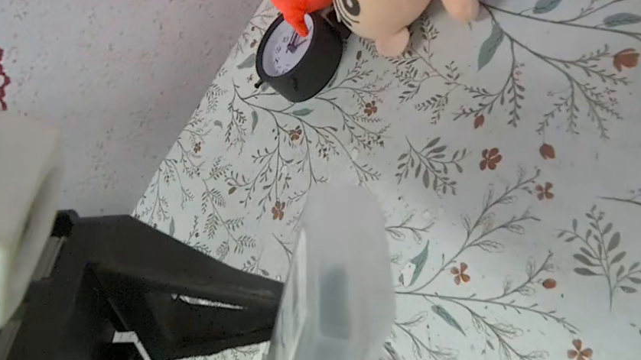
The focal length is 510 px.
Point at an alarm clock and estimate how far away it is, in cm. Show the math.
Pixel: (295, 59)
Edge pixels: (274, 89), (326, 15)
Span in the image = √((326 - 274)² + (89 - 15)²) = 90 px
Actual span ≈ 8.5 cm
Depth = focal length × actual span / span in the image = 510 × 8.5 / 90 = 48.2 cm
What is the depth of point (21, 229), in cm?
10.2
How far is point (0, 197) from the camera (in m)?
0.101
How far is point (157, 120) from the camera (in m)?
0.727
